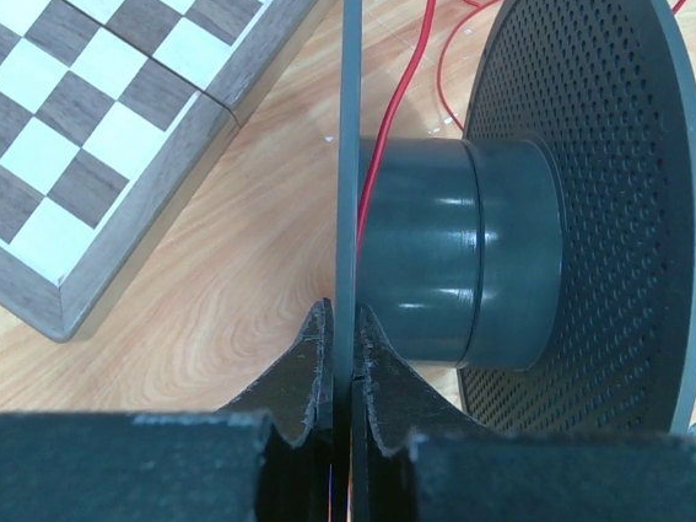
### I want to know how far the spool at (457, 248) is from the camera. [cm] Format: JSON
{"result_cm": 15.7}

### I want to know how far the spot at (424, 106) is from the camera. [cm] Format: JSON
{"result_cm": 29.9}

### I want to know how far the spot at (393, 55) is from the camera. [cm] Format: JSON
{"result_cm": 30.2}

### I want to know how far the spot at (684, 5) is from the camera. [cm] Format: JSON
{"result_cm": 31.0}

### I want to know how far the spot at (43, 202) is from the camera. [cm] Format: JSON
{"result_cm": 26.3}

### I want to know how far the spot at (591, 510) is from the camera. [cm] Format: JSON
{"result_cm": 3.2}

